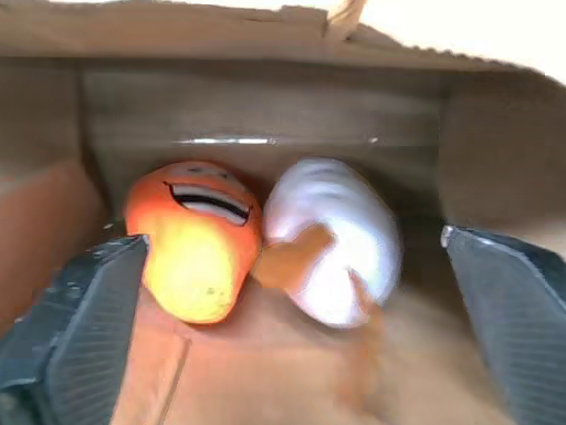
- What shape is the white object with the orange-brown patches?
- It is rounded, roughly like an egg.
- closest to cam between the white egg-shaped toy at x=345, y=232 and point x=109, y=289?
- point x=109, y=289
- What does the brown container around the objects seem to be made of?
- Cardboard
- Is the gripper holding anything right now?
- No, it isn't holding anything.
